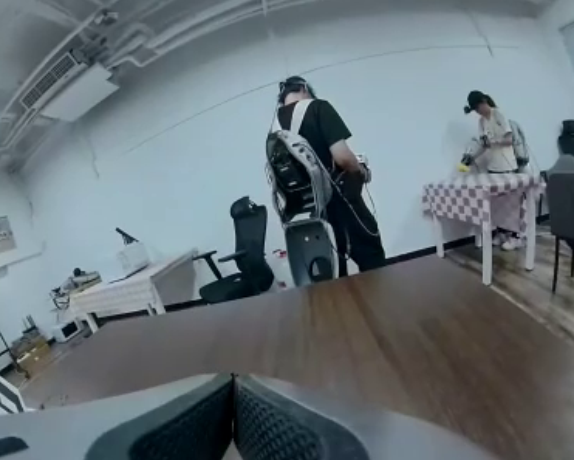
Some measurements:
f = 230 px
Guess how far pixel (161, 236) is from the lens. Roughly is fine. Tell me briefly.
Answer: Close to 2416 mm.
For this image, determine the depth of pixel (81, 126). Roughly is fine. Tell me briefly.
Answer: The depth is 2268 mm.
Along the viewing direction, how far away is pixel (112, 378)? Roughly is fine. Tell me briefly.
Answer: I'd say 374 mm.
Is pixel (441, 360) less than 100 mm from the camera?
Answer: No
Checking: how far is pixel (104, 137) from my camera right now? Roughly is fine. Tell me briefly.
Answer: 2296 mm, roughly.
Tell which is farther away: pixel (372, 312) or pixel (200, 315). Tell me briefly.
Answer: Pixel (200, 315) sits farther back.
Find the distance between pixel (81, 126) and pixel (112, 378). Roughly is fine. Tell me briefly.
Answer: I get 3431 mm.
